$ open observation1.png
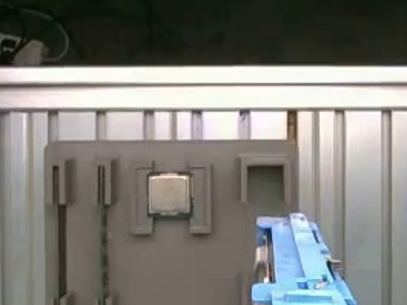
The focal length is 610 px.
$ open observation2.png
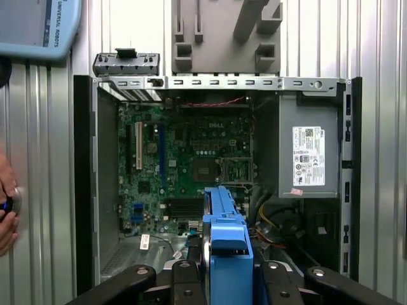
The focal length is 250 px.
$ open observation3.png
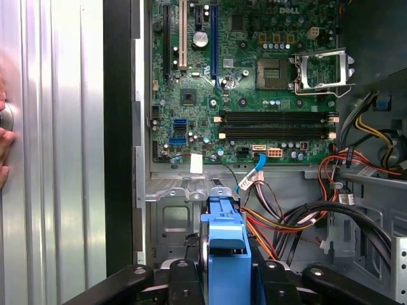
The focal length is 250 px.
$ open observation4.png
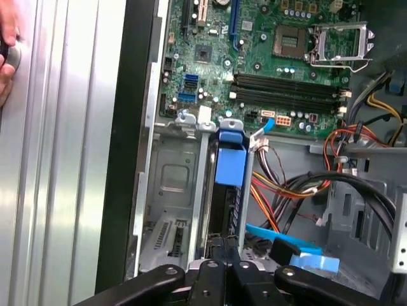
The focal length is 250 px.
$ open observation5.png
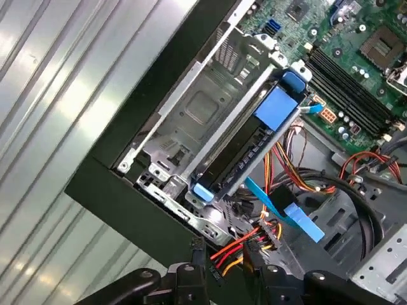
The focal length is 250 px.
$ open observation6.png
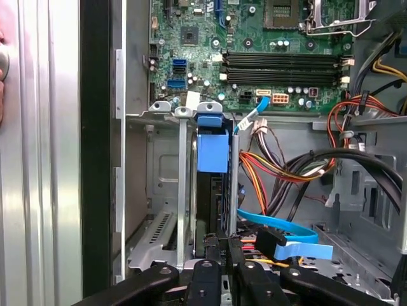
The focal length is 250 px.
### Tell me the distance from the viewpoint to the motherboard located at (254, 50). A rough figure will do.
30 centimeters.

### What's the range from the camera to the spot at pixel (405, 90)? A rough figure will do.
31 centimeters.

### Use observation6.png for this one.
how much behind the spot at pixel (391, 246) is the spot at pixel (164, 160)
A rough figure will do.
10 centimeters.

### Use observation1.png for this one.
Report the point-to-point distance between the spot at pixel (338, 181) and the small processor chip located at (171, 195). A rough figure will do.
14 centimeters.

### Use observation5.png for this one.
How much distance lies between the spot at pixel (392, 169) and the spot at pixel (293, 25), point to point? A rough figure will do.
21 centimeters.

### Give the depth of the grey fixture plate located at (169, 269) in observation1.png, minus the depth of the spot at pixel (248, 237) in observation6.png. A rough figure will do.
24 centimeters.

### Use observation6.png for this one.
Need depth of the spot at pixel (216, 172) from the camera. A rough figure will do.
18 centimeters.

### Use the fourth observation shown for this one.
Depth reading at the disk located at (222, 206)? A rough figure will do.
19 centimeters.

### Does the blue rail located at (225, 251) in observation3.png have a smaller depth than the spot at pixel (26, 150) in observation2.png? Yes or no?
Yes.

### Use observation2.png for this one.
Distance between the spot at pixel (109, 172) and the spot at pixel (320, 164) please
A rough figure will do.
31 centimeters.

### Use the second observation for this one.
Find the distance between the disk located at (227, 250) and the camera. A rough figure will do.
12 centimeters.

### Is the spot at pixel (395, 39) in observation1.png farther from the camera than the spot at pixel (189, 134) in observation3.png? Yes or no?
Yes.

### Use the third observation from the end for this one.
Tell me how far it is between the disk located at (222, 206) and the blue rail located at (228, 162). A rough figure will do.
3 centimeters.

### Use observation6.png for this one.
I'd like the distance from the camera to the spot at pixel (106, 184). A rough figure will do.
16 centimeters.

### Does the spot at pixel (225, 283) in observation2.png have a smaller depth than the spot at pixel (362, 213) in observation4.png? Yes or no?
Yes.

